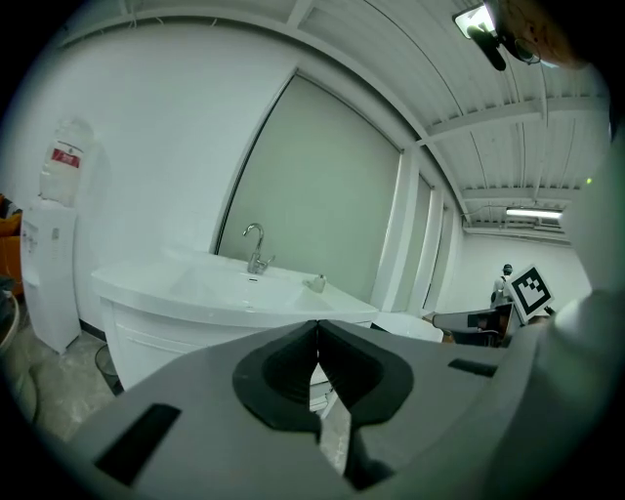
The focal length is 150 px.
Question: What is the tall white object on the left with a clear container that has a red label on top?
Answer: It is a water dispenser.

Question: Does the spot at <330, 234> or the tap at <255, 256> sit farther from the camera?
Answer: Comparing the tap at <255, 256> and the spot at <330, 234>, the more distant object is the spot at <330, 234>.

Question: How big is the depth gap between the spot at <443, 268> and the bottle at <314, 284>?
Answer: The depth of the spot at <443, 268> exceeds that of the bottle at <314, 284> by 1.59 meters.

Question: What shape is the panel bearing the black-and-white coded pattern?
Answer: Square

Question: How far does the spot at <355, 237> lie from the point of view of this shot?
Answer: Seen from the camera, the spot at <355, 237> lies at a depth of 1.39 meters.

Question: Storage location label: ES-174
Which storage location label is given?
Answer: ES-174

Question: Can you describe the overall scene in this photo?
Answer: A wide-angle camera looks past a grey gripper with dark fingers into a white room. A white washbasin stands by a large window-like panel, with a water dispenser off to the left. The pale ceiling has exposed beams and lights, and a black-and-white marker is visible on the right.

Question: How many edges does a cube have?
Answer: Twelve

